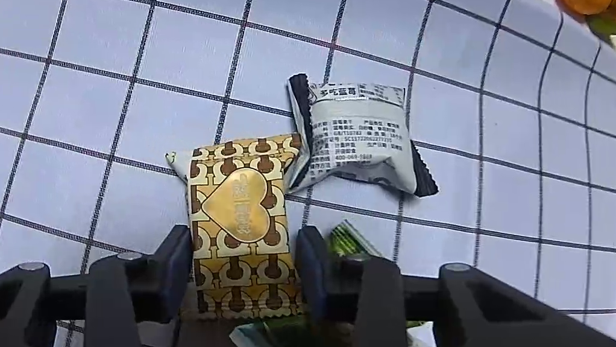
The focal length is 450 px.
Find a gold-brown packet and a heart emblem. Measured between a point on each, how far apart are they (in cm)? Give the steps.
Gold-brown packet: at (242, 276), depth ≈ 14.3 cm
Heart emblem: at (235, 207), depth ≈ 15.1 cm
Gap across the image ≈ 2.2 cm
Depth gap = 15.1 − 14.3 = 0.8 cm
Total distance = √(gap across the image² + depth gap²) = √(2.2² + 0.8²) = 2.3 cm
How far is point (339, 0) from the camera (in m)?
0.196
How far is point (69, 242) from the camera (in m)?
0.167
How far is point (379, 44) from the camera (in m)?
0.202
